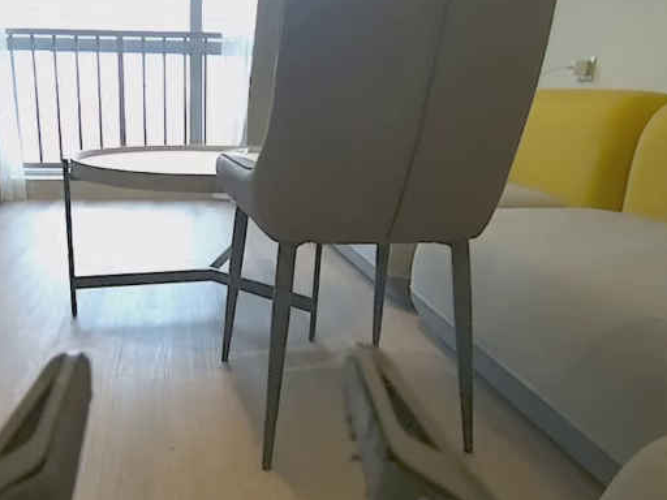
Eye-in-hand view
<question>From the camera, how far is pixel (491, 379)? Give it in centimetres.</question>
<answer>approx. 148.2 cm</answer>
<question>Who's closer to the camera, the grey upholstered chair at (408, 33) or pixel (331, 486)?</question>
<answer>the grey upholstered chair at (408, 33)</answer>
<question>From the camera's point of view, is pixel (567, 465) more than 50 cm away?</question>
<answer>yes</answer>
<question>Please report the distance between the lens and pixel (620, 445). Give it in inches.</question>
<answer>approx. 41.7 in</answer>
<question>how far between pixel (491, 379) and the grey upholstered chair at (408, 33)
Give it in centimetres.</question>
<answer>approx. 84.1 cm</answer>
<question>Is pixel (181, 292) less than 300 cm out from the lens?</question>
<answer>yes</answer>
